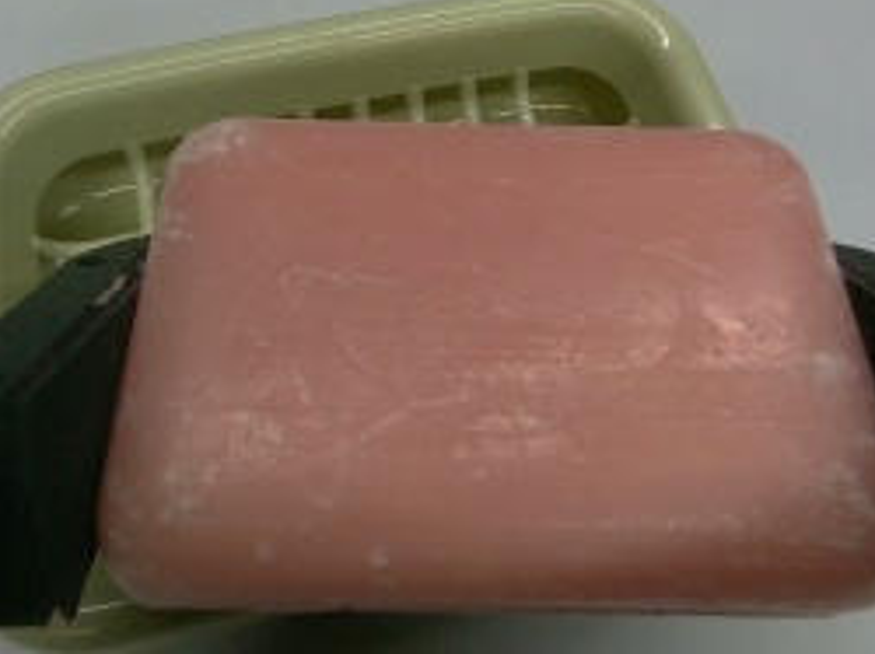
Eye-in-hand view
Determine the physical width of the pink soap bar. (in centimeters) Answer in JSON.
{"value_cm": 4.5}

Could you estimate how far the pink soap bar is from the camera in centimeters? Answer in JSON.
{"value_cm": 6.6}

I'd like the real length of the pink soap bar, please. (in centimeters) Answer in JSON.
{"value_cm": 6.8}

